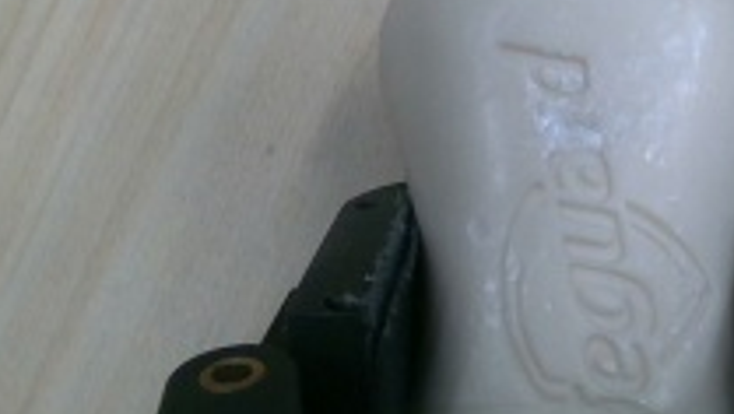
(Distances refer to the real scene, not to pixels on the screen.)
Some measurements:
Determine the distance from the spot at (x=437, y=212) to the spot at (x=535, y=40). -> 0.020 m
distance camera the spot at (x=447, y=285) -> 0.075 m
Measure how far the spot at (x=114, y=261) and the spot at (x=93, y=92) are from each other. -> 0.030 m
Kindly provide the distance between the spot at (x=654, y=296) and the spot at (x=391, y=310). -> 0.025 m
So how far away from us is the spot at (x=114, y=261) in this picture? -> 0.137 m
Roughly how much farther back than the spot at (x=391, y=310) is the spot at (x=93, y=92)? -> 0.068 m
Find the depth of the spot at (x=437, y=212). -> 0.077 m
